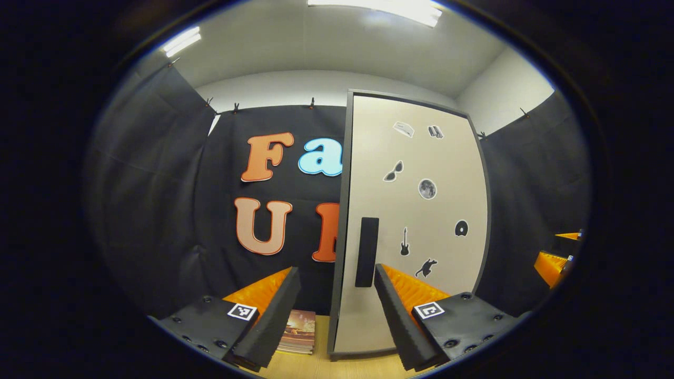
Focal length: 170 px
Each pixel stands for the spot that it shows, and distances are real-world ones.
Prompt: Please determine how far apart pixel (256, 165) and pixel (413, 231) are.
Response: 79.2 centimeters

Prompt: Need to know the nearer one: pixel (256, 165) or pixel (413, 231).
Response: Pixel (413, 231)

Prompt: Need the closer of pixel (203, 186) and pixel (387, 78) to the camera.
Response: Pixel (203, 186)

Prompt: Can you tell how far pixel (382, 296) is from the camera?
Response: 10.7 centimeters

